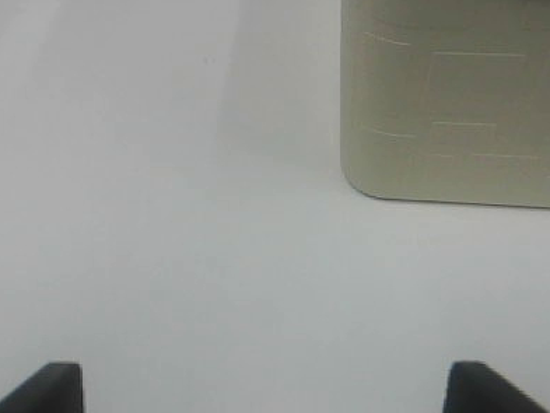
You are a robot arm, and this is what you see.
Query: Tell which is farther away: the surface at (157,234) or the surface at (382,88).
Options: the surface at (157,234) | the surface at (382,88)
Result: the surface at (157,234)
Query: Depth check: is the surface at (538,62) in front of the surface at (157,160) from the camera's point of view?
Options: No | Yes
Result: Yes
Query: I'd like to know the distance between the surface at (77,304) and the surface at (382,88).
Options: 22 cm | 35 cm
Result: 22 cm
